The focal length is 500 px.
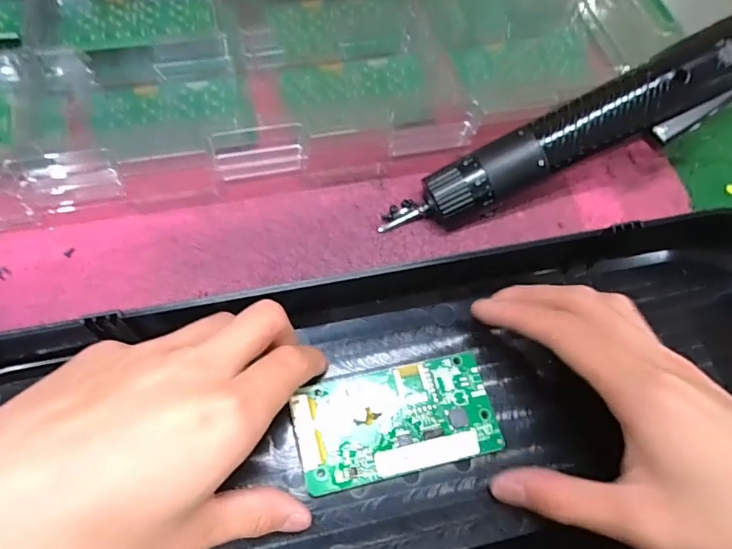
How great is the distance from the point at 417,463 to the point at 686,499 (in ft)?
0.333

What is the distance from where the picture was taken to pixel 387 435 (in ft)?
0.778

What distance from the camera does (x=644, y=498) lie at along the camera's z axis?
199mm

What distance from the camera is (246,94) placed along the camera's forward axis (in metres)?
0.304

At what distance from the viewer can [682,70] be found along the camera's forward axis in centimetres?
27.0

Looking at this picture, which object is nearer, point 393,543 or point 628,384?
point 628,384

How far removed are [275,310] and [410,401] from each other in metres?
0.083

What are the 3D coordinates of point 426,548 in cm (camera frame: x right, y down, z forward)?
(2.6, 12.2, 22.6)

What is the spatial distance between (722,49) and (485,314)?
0.599 ft

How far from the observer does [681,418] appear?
0.195 m

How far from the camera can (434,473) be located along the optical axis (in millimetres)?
239

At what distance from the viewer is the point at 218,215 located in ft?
0.932

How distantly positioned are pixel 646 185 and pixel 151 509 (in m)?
0.330

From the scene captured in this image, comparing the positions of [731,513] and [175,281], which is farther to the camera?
[175,281]

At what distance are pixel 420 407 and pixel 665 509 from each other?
10.1cm

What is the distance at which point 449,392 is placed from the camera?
9.81 inches

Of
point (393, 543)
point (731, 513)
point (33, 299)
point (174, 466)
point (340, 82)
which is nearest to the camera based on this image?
point (174, 466)

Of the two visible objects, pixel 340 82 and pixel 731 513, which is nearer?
pixel 731 513

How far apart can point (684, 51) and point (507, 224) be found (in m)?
0.121

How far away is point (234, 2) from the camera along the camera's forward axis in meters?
0.329

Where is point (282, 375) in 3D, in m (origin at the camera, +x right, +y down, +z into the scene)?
(-0.033, 0.039, 0.191)

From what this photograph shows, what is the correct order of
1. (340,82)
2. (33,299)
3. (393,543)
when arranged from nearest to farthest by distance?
(393,543) < (33,299) < (340,82)

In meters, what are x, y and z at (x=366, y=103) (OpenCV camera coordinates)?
(0.000, -0.109, 0.322)
